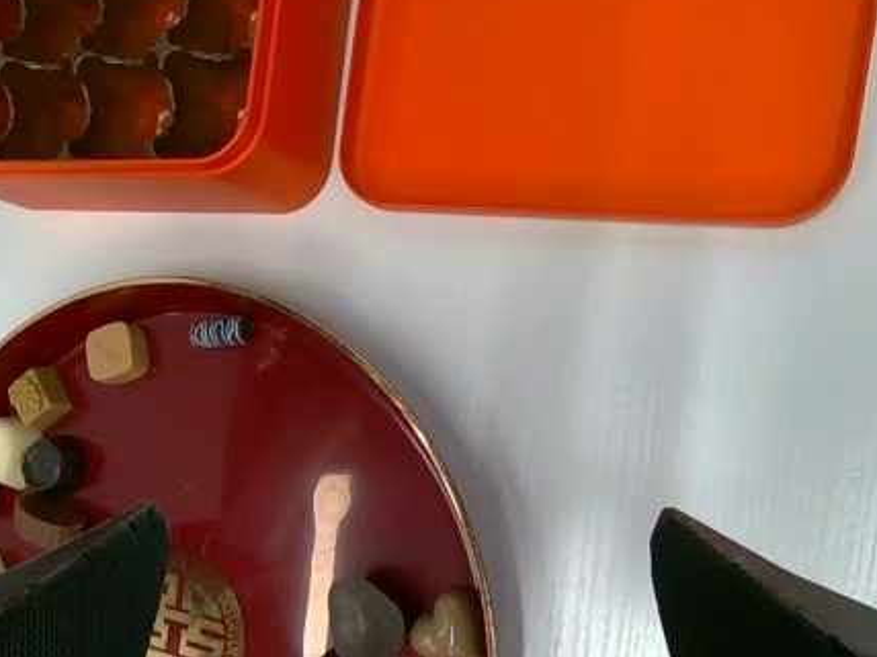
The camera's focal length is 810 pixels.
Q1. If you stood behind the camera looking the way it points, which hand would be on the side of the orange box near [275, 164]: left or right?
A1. left

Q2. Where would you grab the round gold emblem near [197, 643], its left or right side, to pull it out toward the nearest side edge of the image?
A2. left

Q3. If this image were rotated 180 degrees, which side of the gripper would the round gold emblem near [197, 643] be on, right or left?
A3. right

